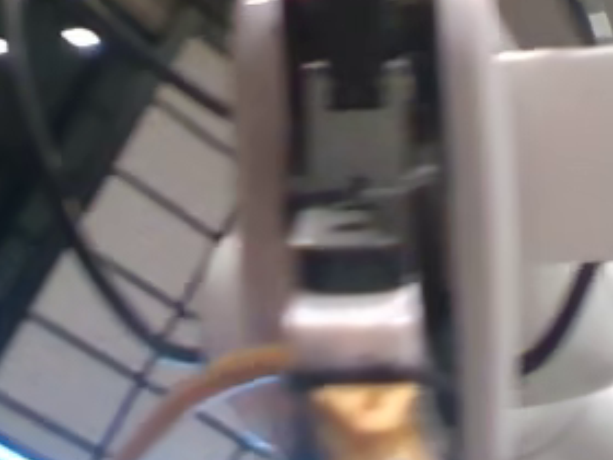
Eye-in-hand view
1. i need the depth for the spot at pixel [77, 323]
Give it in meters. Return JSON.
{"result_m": 2.94}
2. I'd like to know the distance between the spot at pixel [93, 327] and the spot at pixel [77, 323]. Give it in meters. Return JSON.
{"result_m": 0.04}
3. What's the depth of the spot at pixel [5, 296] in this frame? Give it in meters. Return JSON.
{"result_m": 3.04}
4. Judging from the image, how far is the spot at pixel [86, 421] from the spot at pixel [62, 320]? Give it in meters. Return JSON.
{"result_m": 0.23}
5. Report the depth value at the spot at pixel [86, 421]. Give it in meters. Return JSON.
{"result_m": 2.90}
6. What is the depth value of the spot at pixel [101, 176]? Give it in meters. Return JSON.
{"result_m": 3.23}
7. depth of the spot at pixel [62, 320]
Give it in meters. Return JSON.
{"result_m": 2.93}
